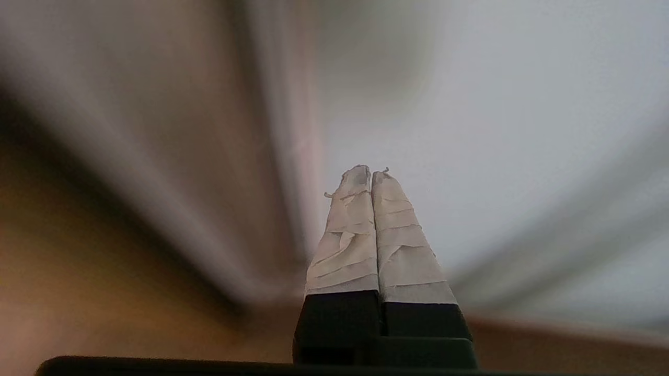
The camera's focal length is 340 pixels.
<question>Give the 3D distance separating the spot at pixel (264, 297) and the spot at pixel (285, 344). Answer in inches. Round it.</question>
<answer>approx 5 in</answer>
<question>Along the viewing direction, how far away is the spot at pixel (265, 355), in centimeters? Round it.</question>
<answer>83 cm or so.</answer>
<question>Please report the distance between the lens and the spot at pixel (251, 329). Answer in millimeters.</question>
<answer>845 mm or so.</answer>
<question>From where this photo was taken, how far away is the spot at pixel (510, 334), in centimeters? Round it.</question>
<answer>The depth is 86 cm.</answer>
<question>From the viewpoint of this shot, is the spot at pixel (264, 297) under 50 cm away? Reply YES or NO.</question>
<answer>NO</answer>
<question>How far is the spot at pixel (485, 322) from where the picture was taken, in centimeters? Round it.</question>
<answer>The depth is 86 cm.</answer>
